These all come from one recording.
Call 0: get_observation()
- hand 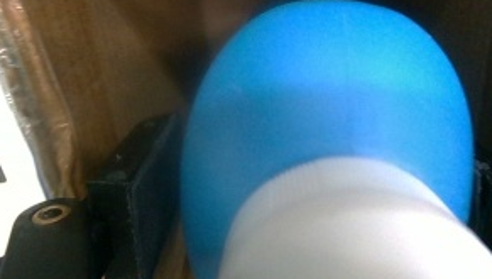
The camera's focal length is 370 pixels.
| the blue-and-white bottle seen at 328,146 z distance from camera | 3in. |
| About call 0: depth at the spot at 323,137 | 3in. |
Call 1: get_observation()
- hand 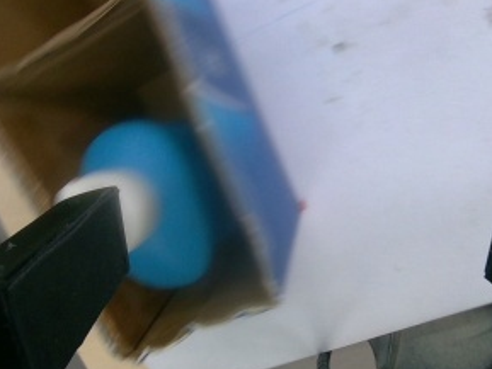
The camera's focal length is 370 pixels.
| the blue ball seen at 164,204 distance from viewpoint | 7in. |
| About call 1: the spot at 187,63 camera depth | 6in. |
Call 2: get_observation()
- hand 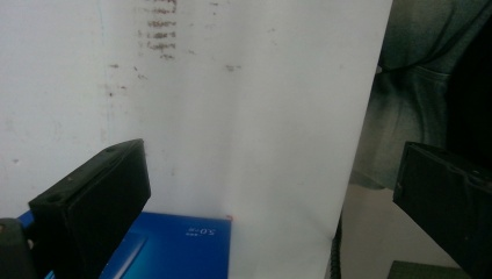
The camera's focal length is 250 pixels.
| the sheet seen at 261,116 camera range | 11in. |
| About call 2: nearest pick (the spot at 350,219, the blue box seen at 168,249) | The blue box seen at 168,249. |
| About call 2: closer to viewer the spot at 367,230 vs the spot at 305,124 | The spot at 305,124. |
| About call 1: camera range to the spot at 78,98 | 10in. |
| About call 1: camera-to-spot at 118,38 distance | 8in. |
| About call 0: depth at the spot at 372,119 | 3in. |
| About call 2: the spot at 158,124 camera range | 12in. |
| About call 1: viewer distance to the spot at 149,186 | 7in. |
